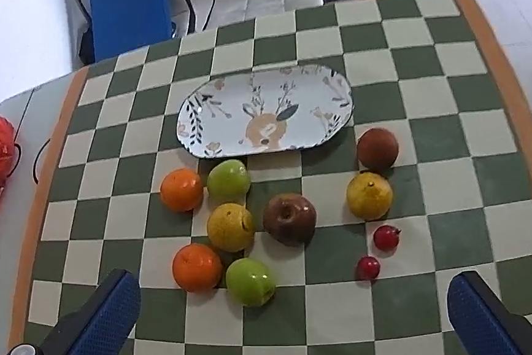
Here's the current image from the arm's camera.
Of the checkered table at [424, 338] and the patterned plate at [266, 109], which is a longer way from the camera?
The patterned plate
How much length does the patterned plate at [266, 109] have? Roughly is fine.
11 inches
